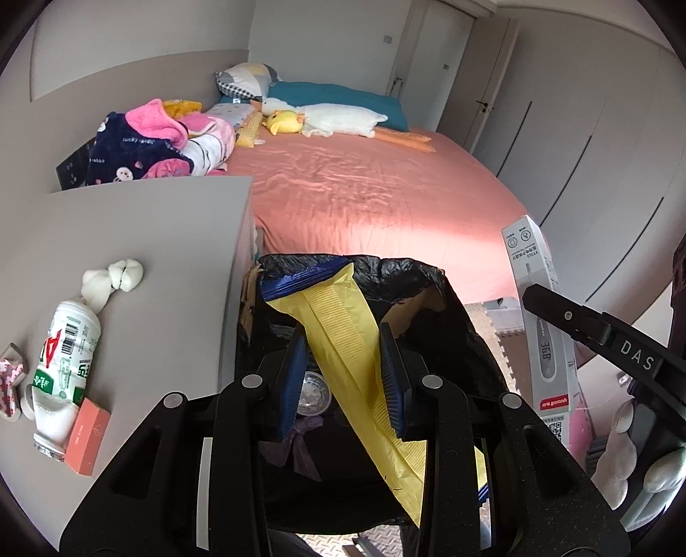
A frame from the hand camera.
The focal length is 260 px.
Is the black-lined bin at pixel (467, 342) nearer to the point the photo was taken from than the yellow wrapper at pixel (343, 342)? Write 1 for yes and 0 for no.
0
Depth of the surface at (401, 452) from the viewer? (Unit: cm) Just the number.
9.3
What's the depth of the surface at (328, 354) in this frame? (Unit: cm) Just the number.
10.3
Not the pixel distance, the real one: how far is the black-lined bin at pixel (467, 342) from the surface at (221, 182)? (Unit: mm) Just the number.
441
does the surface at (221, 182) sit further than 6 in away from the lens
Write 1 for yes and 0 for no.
1
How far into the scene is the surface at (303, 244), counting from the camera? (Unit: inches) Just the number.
33.1
